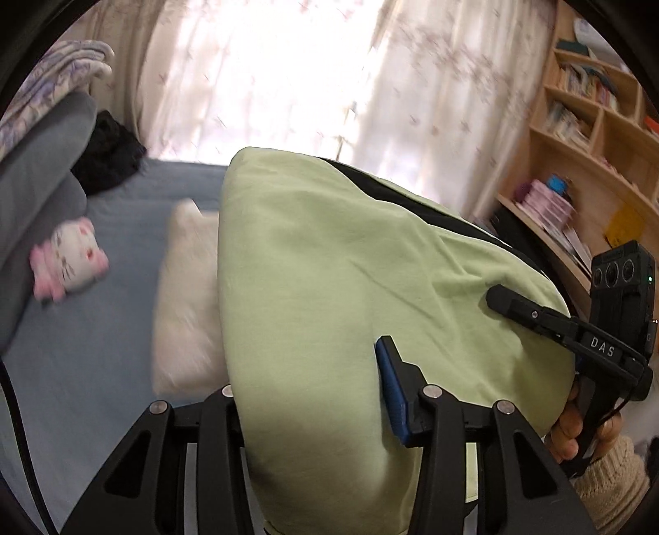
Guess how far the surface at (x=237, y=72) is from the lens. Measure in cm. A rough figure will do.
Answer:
Roughly 74cm
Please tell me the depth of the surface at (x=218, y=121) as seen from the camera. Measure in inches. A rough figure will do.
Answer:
Roughly 35in
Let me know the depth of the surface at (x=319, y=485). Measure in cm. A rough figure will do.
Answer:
Roughly 6cm
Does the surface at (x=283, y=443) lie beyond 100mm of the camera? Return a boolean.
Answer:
False
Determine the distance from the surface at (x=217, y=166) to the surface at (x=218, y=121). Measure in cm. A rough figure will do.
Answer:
Roughly 22cm
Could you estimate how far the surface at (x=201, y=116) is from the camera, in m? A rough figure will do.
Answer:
Roughly 0.84m
